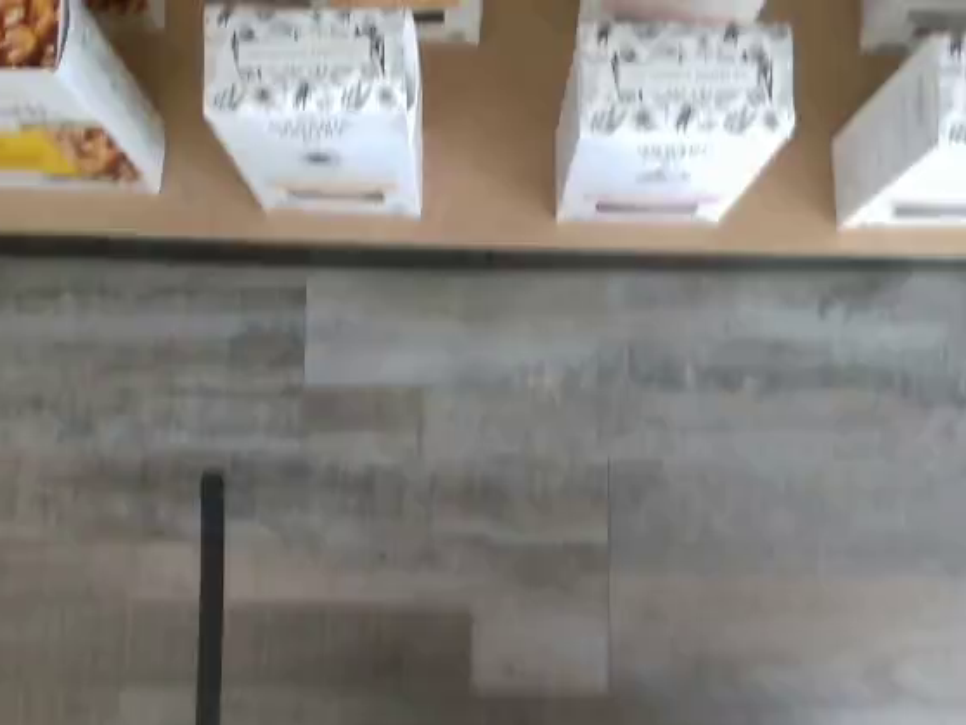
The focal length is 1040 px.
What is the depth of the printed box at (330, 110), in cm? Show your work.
Actual size ≈ 12.5 cm
Edge pixels: (205, 106), (420, 113)
Size in the image = √((420 - 205)² + (113 - 106)²) = 215 px
Distance from the camera = focal length × actual size / size in the image = 1040 × 12.5 / 215 = 60.5 cm
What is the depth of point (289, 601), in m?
0.830
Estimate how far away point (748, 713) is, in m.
0.803
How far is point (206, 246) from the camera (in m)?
0.859
